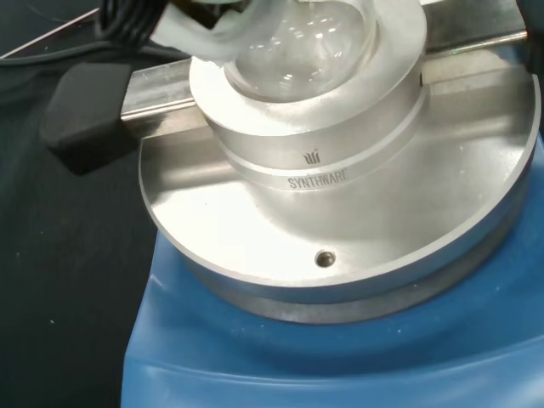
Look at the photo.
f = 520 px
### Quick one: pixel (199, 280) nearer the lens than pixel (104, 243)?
yes

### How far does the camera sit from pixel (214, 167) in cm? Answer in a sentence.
Pixel (214, 167) appears at a camera distance of 18.5cm.

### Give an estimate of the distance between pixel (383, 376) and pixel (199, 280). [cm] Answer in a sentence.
The vector from pixel (383, 376) to pixel (199, 280) has a length of 7.2cm.

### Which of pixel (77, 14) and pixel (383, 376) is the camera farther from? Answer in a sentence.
Between pixel (383, 376) and pixel (77, 14), the one that lies farther from the camera is pixel (77, 14).

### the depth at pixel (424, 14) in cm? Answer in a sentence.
The picture puts pixel (424, 14) at a depth of 15.7cm.

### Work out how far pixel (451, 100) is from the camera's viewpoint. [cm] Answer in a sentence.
Pixel (451, 100) has a depth from the camera of 17.1cm.

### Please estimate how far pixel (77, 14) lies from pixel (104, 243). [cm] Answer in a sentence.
The distance of pixel (77, 14) from pixel (104, 243) is about 26.9cm.

